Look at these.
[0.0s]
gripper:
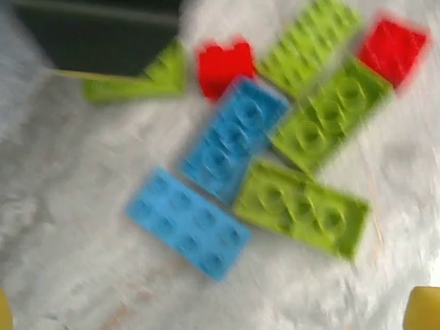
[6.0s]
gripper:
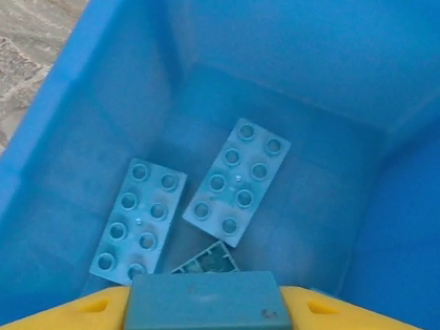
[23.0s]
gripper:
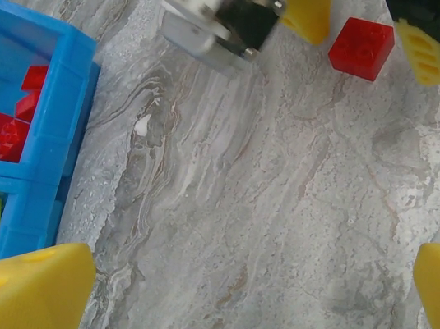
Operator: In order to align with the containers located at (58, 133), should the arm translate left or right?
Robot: Left
